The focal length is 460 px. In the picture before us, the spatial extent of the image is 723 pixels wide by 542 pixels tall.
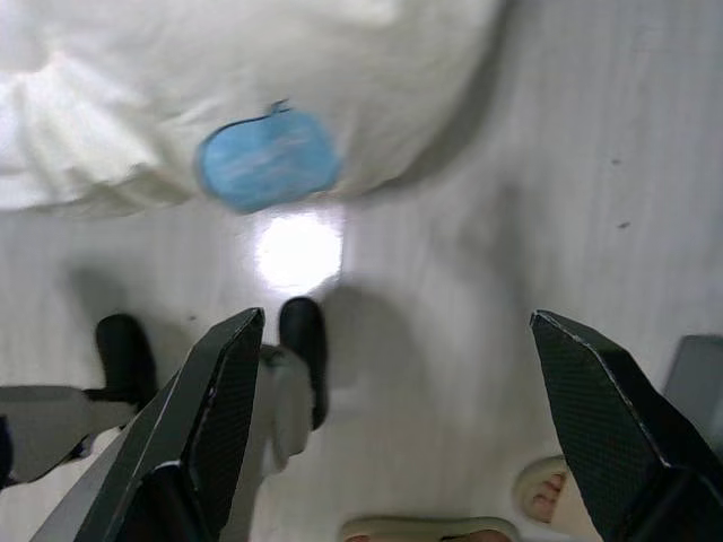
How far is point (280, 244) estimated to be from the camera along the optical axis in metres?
0.64

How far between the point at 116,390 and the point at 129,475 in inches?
24.98

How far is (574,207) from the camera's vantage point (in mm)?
632

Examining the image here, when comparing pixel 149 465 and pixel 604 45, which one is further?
pixel 604 45

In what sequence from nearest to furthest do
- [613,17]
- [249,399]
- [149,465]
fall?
1. [149,465]
2. [249,399]
3. [613,17]

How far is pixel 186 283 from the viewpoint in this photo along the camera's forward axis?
656 millimetres

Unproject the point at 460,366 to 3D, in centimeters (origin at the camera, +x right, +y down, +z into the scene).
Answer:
(14.1, 14.5, 65.0)

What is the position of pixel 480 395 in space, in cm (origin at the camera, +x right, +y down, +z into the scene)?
(17.1, 18.8, 65.5)

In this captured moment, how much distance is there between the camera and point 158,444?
6.8cm

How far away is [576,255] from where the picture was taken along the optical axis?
2.079ft

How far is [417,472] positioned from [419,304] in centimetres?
25.2

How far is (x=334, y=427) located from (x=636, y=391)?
0.64m

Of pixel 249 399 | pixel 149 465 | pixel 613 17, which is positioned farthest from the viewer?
pixel 613 17

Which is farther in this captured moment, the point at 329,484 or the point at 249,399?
the point at 329,484

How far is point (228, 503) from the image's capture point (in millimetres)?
81

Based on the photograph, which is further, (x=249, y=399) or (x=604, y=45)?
(x=604, y=45)

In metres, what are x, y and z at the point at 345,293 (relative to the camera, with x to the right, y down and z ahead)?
(-0.023, 0.040, 0.649)

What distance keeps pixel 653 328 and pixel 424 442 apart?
362mm

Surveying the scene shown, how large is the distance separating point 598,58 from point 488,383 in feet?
1.58

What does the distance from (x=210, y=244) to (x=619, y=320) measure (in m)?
0.59

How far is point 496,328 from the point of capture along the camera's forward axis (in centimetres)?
64.4

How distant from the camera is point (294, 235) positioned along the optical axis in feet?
2.10

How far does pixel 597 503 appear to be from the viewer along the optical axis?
8.5 centimetres
